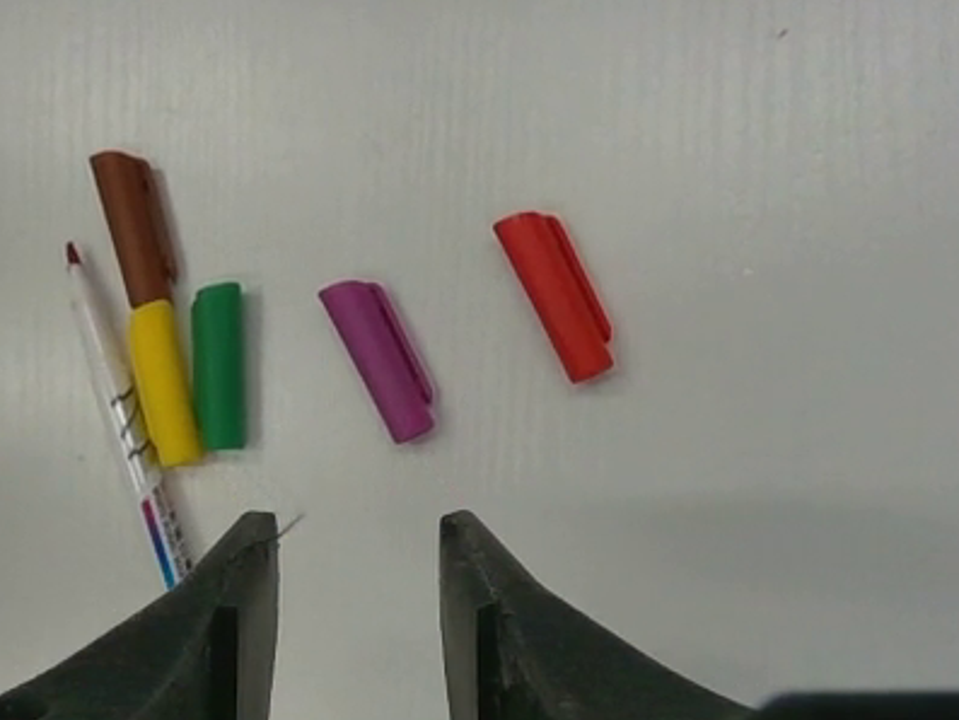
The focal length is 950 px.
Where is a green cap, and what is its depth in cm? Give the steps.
Location: (216, 308)
Opposite edges: (218, 283), (218, 448)
Size in the image = 448 − 283 = 165 px
Physical size ≈ 4.1 cm
Depth = focal length × physical size / size in the image = 950 × 4.1 / 165 = 23.6 cm
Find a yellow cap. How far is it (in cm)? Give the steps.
Location: (150, 327)
Opposite edges: (146, 305), (178, 464)
Size in the image = √((178 − 146)² + (464 − 305)²) = 162 px
Physical size ≈ 4.1 cm
Depth = focal length × physical size / size in the image = 950 × 4.1 / 162 = 24.0 cm
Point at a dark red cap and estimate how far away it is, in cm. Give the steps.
Location: (537, 247)
Opposite edges: (520, 213), (602, 373)
Size in the image = √((602 − 520)² + (373 − 213)²) = 180 px
Physical size ≈ 4.1 cm
Depth = focal length × physical size / size in the image = 950 × 4.1 / 180 = 21.6 cm
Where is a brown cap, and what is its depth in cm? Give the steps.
Location: (124, 182)
Opposite edges: (116, 153), (157, 297)
Size in the image = √((157 − 116)² + (297 − 153)²) = 150 px
Physical size ≈ 3.9 cm
Depth = focal length × physical size / size in the image = 950 × 3.9 / 150 = 24.7 cm
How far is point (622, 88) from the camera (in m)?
0.222
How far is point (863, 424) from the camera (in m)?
0.209
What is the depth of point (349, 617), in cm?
23.8
